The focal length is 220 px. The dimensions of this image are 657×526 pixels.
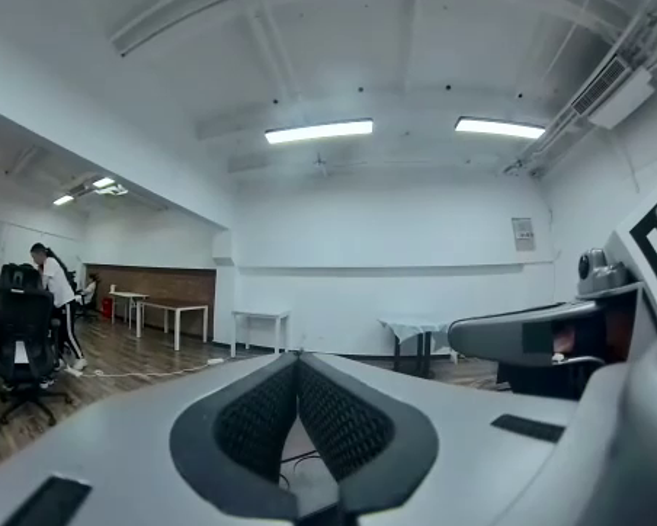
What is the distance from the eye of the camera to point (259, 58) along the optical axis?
5.756 feet

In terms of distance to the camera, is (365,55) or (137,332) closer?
(365,55)

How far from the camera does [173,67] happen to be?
1.588 metres

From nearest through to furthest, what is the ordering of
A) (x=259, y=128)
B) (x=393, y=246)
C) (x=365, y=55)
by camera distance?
(x=365, y=55) < (x=259, y=128) < (x=393, y=246)

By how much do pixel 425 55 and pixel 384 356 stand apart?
4153mm

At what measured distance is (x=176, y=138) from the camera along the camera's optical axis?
2.183 meters

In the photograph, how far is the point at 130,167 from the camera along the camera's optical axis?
1591 mm

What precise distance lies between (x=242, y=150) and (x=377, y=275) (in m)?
3.063

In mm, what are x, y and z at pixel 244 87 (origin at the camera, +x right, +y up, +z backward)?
(-986, 2198, -2123)

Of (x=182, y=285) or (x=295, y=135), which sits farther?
(x=182, y=285)

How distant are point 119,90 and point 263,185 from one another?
2.723 m

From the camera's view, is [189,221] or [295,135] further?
[189,221]

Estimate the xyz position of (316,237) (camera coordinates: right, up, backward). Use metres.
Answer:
(-0.201, 0.423, -3.645)

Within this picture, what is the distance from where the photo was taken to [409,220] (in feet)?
11.557

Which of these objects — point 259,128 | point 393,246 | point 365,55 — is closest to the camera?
point 365,55

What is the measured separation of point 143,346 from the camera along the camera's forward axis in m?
2.833

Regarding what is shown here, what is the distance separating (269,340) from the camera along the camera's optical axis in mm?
3719

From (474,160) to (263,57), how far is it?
3485mm

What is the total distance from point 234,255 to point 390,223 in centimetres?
273.0

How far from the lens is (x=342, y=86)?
2240mm

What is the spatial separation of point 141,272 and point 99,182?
89.71 inches

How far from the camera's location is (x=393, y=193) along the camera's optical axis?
3.562m

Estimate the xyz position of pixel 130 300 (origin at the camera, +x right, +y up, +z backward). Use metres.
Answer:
(-4.443, -0.960, -3.801)
